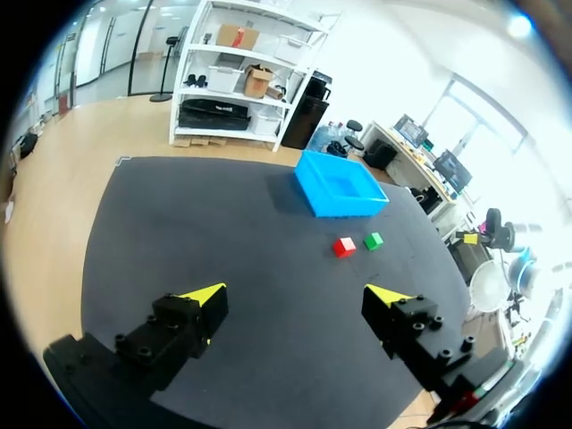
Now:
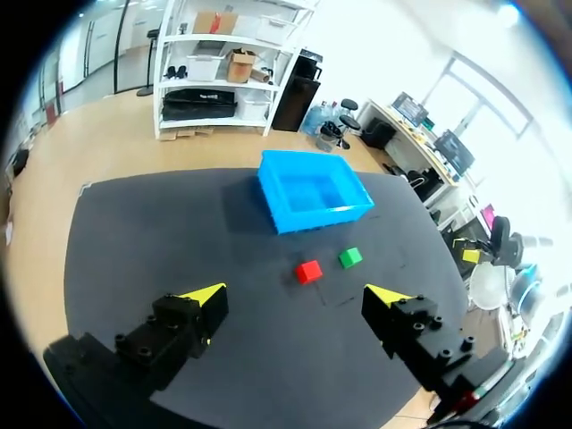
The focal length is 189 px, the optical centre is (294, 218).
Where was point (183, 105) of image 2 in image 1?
[199, 114]
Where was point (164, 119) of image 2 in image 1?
[180, 125]
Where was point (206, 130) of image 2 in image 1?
[219, 140]
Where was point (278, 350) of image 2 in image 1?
[325, 312]
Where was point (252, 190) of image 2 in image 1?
[290, 182]
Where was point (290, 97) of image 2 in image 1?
[299, 116]
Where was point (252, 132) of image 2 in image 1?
[262, 147]
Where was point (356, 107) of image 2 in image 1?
[360, 128]
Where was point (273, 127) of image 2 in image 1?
[282, 143]
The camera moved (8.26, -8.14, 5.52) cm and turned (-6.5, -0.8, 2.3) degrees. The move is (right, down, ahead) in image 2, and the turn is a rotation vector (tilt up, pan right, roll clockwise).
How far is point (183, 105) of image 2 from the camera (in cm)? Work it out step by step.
In image 1: (199, 114)
Lens distortion: too large to triangulate
Depth: about 119.1 cm
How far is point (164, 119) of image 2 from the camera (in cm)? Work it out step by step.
In image 1: (180, 125)
Lens distortion: too large to triangulate
Depth: about 118.5 cm
